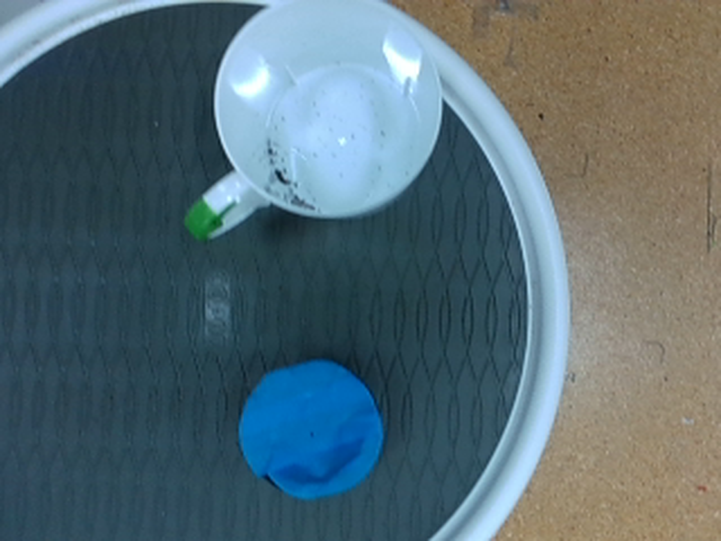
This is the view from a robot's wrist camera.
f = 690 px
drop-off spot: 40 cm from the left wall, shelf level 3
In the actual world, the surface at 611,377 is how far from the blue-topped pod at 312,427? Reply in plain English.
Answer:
As the crow flies, the surface at 611,377 to the blue-topped pod at 312,427 is 28 centimetres.
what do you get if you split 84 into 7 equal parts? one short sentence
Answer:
each part is 12.
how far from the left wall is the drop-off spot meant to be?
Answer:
40 cm
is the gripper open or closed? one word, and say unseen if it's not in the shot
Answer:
unseen
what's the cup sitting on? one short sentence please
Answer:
it's on a dark, round surface with a white rim.
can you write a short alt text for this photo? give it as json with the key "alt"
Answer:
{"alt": "a white cup with a green-marked handle and a round blue object on a dark, patterned round tray with a white rim"}
